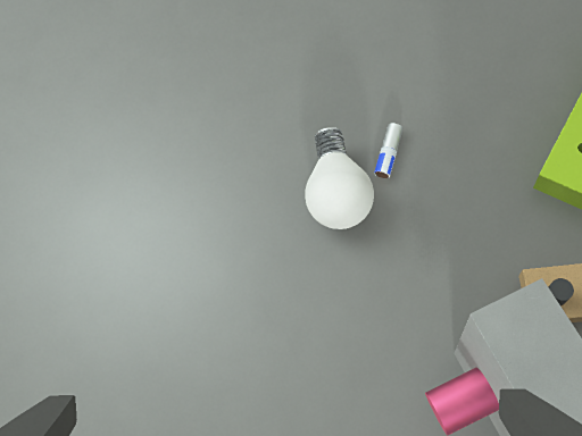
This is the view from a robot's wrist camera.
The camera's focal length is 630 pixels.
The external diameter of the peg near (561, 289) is 0.017 m.
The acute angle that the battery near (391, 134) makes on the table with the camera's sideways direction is 72 degrees.
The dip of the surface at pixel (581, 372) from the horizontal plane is 0 degrees.
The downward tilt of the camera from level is 67 degrees.
